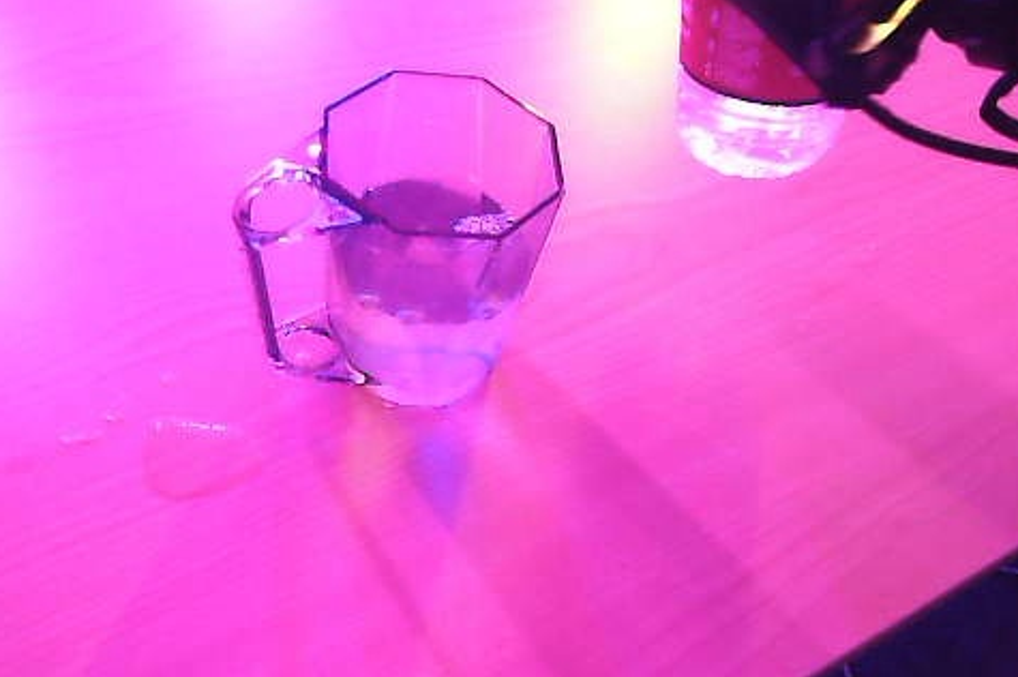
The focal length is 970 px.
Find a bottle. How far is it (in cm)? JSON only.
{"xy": [755, 121], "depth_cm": 36.5}
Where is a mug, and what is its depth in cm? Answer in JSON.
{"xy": [393, 234], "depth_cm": 29.2}
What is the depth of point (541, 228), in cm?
31.2
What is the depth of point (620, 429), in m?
0.389
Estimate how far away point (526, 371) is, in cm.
39.9
